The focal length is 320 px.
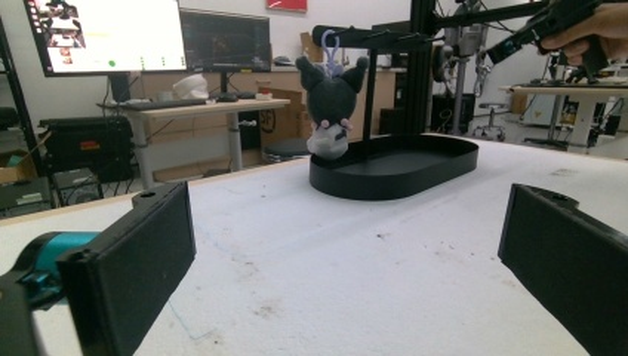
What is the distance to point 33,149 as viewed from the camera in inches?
82.40

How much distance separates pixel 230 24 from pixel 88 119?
1337 mm

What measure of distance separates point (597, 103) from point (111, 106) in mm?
2505

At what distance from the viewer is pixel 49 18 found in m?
1.27

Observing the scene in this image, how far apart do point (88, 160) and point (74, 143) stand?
0.485ft

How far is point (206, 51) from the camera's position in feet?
5.91

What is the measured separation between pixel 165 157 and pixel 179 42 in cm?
61.3

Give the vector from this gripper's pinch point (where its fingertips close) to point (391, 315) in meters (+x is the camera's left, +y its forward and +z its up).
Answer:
(-0.037, 0.078, -0.074)

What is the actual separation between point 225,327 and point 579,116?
90.53 inches

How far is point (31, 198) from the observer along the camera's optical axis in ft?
3.86

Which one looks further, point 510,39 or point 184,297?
point 510,39

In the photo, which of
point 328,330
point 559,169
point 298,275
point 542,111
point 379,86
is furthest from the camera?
point 542,111

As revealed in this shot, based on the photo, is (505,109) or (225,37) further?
(505,109)

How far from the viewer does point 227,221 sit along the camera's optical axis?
1.041 feet

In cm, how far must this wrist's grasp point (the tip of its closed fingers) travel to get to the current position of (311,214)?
22.0

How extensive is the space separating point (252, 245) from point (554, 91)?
6.735ft

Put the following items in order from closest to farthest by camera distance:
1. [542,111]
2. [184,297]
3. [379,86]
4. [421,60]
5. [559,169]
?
[184,297]
[559,169]
[421,60]
[379,86]
[542,111]

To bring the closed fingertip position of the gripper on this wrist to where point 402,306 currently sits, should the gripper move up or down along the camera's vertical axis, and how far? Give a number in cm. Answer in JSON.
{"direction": "down", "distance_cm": 7.2}

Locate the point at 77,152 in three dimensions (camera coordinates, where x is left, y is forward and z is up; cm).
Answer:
(170.2, 229.4, 18.7)

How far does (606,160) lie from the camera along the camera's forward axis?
1.730 feet

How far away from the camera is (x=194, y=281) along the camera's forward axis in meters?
0.23

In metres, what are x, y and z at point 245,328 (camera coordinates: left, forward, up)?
(0.039, 0.183, -0.086)

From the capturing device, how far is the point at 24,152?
2037mm

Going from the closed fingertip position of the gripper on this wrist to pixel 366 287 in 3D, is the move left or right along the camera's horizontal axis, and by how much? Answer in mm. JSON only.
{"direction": "right", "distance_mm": 26}

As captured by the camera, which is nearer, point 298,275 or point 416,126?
point 298,275

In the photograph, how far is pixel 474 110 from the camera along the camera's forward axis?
12.464 feet

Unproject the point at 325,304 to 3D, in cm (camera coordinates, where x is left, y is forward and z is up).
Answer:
(-0.7, 20.1, -7.9)
